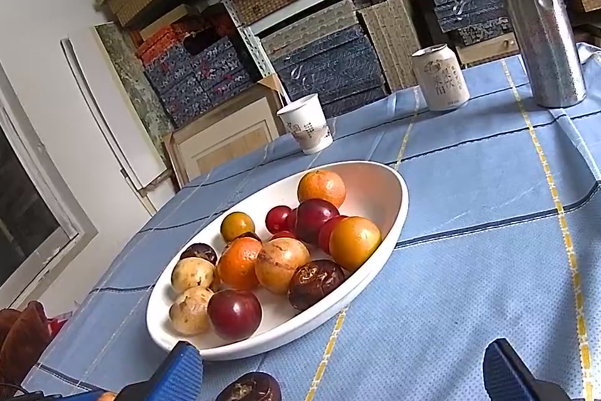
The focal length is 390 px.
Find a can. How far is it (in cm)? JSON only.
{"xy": [441, 82], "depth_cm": 49.0}
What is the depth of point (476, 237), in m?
0.273
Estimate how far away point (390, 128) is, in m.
0.560
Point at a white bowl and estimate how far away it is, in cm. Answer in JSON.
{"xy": [374, 189], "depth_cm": 35.7}
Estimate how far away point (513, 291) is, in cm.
21.5
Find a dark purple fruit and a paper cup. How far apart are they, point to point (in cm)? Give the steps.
Dark purple fruit: pixel (318, 277), depth ~ 26.0 cm
Paper cup: pixel (304, 121), depth ~ 59.0 cm
Offset across the image ~ 21.6 cm
Depth offset = 59.0 - 26.0 = 33.0 cm
Distance = sqrt(offset across the image**2 + depth offset**2) = sqrt(21.6**2 + 33.0**2) = 39.4 cm
